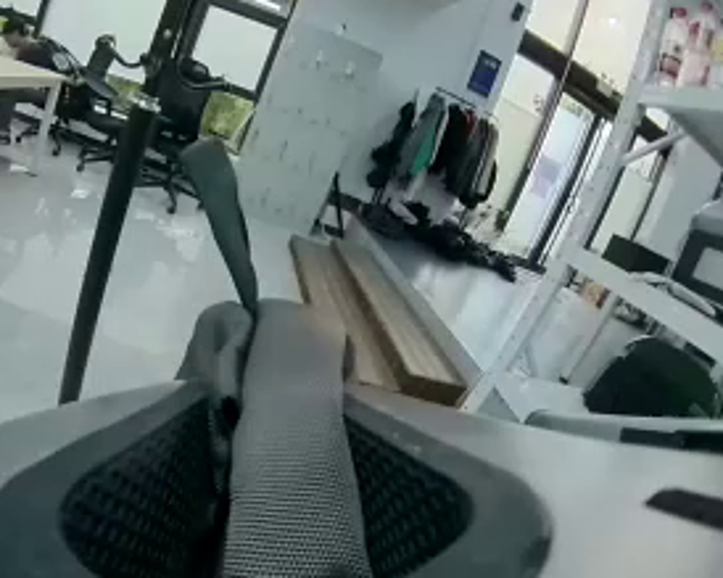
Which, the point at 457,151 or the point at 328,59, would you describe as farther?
the point at 457,151

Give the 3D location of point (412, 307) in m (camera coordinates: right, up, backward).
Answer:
(0.326, -0.119, -2.632)

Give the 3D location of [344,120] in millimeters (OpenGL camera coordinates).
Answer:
(-107, 1489, -3350)

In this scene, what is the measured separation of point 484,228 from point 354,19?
288.3 centimetres

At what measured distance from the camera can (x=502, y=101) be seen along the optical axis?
172.97 inches

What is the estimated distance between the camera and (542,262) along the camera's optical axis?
5598 mm

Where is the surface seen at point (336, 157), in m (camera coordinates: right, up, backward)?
(-0.197, 1.184, -3.485)

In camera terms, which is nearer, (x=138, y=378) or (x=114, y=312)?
(x=138, y=378)

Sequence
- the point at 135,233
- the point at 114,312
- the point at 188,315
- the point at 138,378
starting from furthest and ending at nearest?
the point at 135,233 > the point at 188,315 > the point at 114,312 > the point at 138,378

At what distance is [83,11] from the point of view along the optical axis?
271.6 centimetres

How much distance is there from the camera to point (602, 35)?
439.6cm

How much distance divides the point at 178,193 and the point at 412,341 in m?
2.22

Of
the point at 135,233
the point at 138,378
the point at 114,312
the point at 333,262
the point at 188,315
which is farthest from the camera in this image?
the point at 333,262

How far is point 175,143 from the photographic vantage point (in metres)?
2.78

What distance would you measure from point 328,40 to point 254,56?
37.88 inches

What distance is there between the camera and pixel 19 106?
255.7 centimetres

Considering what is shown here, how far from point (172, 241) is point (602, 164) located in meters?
2.26

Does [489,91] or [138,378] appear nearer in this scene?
[138,378]

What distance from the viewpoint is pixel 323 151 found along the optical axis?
3.43 metres

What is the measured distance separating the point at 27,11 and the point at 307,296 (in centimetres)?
423.1

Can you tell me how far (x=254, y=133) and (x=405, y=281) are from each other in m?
1.81

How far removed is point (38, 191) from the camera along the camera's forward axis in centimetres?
192.1

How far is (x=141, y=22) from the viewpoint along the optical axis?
9.703ft
